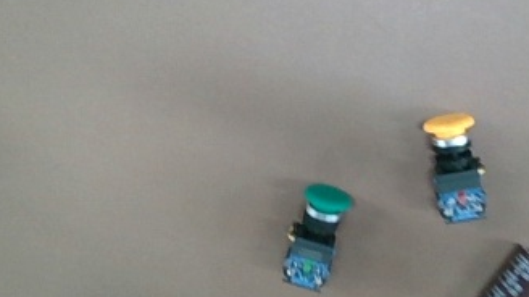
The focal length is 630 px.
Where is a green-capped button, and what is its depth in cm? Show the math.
Pixel: (333, 200)
Edge pixels: (307, 199), (352, 199)
Span in the image = 352 - 307 = 45 px
Physical span: about 3.7 cm
Distance from the camera = focal length * physical span / span in the image = 630 * 3.7 / 45 = 51.8 cm
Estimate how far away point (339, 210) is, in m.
0.478
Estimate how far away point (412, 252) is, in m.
0.512
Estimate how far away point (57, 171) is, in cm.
51.9
